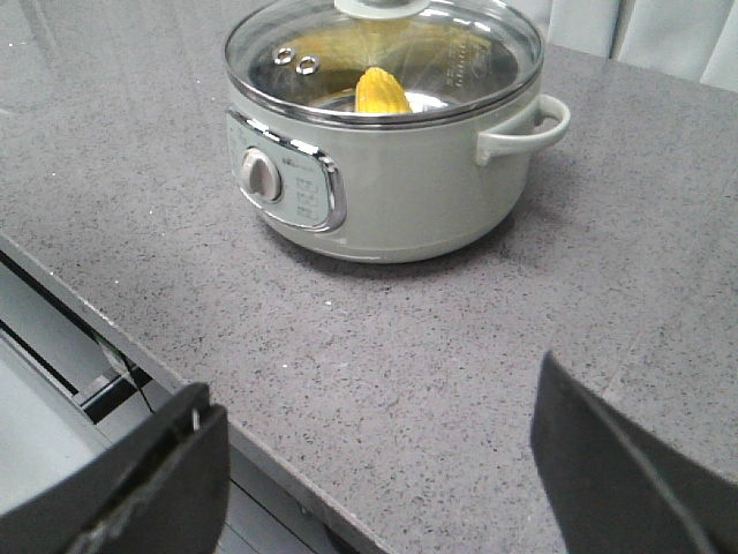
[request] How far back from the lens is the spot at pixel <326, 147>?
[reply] 36.3 cm
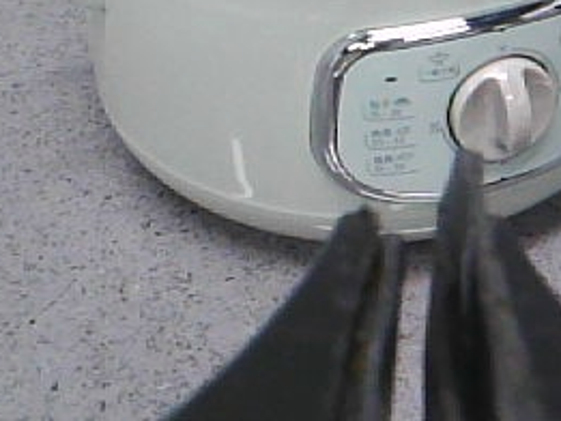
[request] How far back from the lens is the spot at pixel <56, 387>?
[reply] 39.4 cm
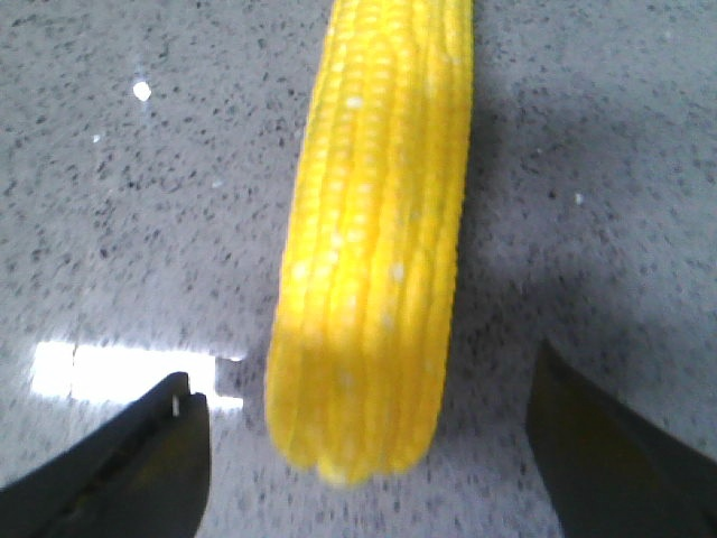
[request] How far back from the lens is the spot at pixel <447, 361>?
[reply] 18.6 cm
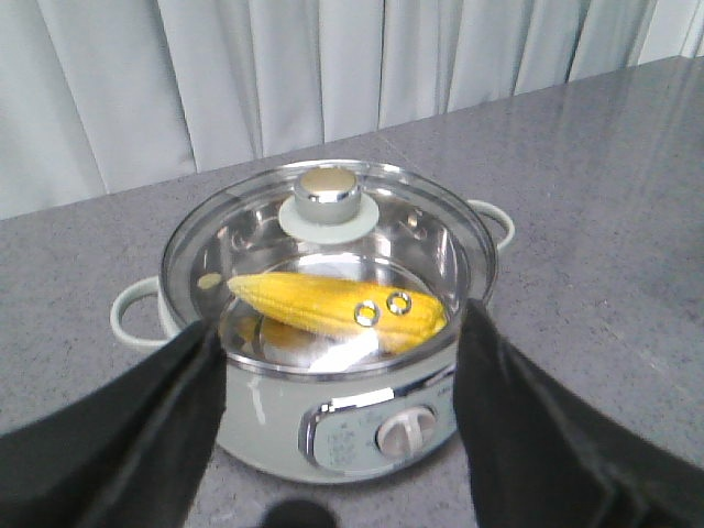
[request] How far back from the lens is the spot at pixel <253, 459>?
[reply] 35.9 cm
